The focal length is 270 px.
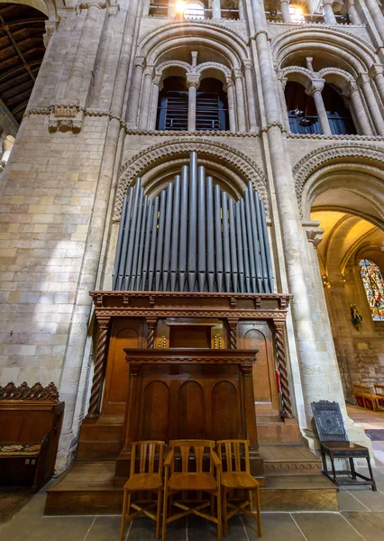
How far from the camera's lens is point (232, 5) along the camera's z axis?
11805 mm

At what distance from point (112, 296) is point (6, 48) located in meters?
15.5

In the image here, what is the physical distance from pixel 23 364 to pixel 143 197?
4.08 metres

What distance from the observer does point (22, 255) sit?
5.39 meters

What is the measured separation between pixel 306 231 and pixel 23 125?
24.6ft

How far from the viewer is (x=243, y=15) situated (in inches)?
398

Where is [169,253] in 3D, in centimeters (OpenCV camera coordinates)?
(-45, -34, 555)

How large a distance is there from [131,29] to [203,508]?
12.4 m

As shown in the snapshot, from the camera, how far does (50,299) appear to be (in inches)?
200

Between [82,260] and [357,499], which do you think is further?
[82,260]

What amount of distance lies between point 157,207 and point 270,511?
5.44 metres

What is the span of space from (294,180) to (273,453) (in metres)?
5.95

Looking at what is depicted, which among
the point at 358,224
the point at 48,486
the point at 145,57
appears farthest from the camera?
the point at 358,224

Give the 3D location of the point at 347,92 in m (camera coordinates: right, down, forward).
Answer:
(5.46, -6.25, 9.47)

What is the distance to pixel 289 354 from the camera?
205 inches

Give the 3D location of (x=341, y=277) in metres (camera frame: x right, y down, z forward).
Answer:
(7.59, 0.34, 13.70)

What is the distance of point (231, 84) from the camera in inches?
355

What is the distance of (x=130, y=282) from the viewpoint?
5309mm

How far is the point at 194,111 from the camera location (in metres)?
8.48

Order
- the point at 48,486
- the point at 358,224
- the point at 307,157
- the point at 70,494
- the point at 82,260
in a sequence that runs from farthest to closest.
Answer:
the point at 358,224
the point at 307,157
the point at 82,260
the point at 48,486
the point at 70,494

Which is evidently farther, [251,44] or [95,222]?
[251,44]

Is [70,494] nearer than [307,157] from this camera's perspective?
Yes

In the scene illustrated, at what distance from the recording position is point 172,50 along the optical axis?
9508 mm
